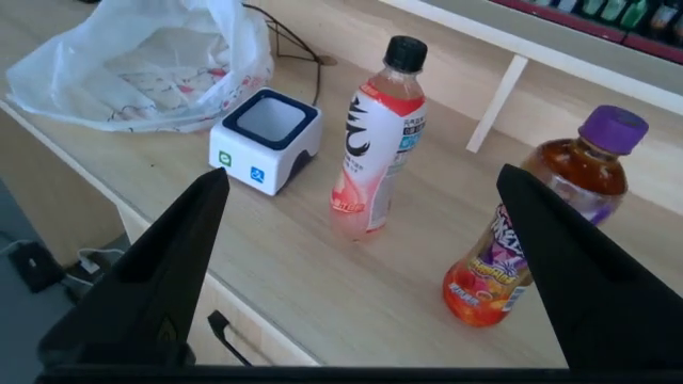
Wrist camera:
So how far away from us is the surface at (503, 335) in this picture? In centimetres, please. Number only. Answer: 33.5
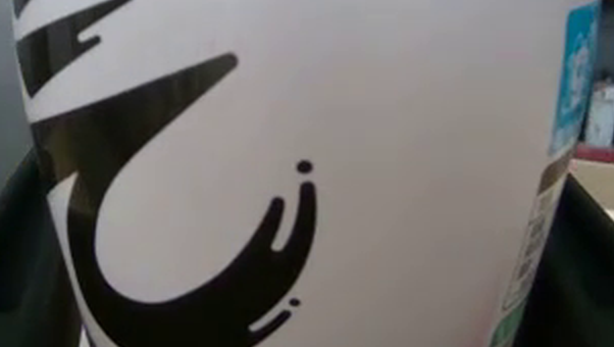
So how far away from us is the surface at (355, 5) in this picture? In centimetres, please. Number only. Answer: 6.0
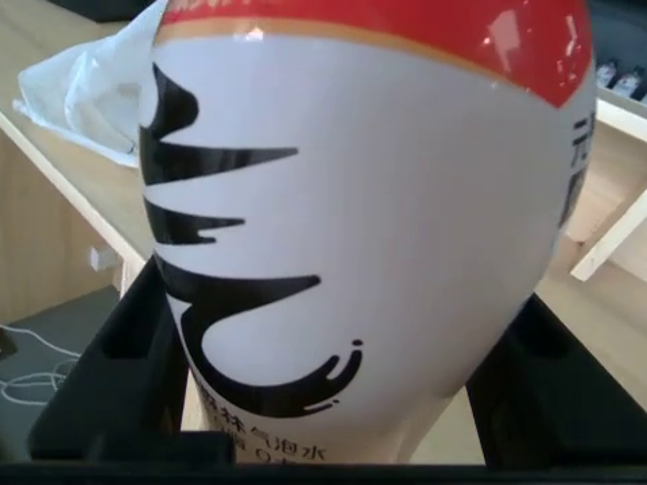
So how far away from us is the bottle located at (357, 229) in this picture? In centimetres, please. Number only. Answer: 6.2
